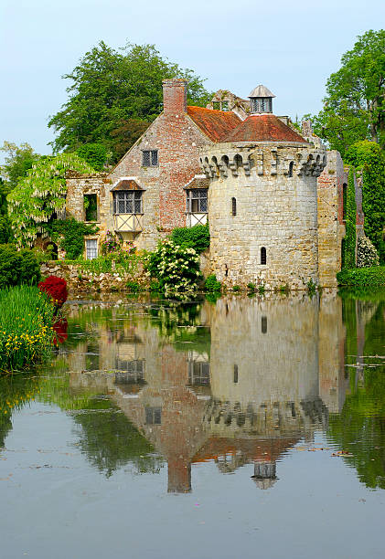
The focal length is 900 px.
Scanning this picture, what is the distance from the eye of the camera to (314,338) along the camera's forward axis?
22984 millimetres

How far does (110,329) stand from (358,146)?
3451cm

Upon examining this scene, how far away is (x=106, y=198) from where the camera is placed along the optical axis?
47.1 meters

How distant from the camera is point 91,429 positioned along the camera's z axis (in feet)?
42.4

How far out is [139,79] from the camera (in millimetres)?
65938

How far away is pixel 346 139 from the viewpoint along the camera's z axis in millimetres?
65750

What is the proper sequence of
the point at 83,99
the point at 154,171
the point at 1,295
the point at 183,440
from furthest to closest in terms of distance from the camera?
1. the point at 83,99
2. the point at 154,171
3. the point at 1,295
4. the point at 183,440

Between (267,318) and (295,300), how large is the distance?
753 centimetres

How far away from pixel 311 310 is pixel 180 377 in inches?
567

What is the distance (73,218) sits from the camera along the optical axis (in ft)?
156

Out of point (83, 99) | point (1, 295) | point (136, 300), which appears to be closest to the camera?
point (1, 295)

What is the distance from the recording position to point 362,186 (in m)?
52.4

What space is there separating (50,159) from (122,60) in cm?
2044

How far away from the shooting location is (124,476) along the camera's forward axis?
34.9 feet

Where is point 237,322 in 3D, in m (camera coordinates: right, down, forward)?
(1.35, 1.31, 27.00)

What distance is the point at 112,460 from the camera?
36.9 feet

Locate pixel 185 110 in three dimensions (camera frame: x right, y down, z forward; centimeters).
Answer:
(-37, -858, 4550)

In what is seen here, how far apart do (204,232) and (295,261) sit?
4886 millimetres

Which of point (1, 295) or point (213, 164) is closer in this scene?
point (1, 295)

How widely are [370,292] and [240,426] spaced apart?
93.0ft

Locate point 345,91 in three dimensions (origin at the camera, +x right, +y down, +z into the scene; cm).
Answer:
(1163, -1432, 6819)

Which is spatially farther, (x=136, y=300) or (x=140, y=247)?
(x=140, y=247)
